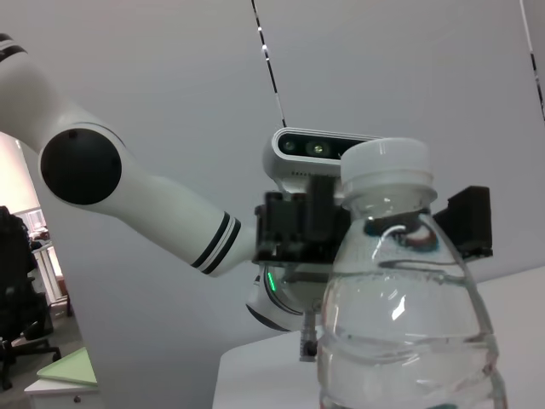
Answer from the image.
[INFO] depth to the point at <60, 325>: 445.3 cm
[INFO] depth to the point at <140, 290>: 82.3 cm
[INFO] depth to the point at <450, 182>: 83.1 cm
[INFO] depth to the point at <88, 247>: 81.1 cm
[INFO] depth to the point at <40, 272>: 482.8 cm
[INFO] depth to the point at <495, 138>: 82.5 cm
